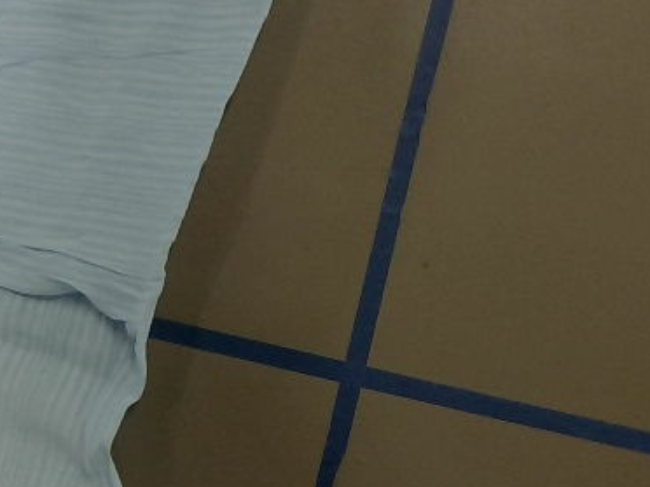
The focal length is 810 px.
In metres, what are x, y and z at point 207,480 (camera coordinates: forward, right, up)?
(0.371, -0.054, -0.109)

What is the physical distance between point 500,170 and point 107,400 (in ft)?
0.681

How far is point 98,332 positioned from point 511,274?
0.623ft

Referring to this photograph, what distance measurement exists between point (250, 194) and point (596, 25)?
0.585 ft

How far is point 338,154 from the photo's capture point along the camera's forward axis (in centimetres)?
37.4

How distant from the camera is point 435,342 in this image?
0.376m

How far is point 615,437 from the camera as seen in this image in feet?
1.243

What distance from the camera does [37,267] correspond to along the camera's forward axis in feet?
1.160

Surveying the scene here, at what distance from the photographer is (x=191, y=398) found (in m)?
0.370

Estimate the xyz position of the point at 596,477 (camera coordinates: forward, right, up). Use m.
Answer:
(0.378, 0.122, -0.106)

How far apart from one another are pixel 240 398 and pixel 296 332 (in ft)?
0.130

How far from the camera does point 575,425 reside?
14.89 inches

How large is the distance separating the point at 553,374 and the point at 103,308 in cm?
20.5

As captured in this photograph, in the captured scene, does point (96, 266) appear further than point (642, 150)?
No

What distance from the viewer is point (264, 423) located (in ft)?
1.220

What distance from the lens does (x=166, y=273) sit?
370 millimetres

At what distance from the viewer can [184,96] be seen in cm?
36.1

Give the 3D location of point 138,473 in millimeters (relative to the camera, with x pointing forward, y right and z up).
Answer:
(369, -85, -106)

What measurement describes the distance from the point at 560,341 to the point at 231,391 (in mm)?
152
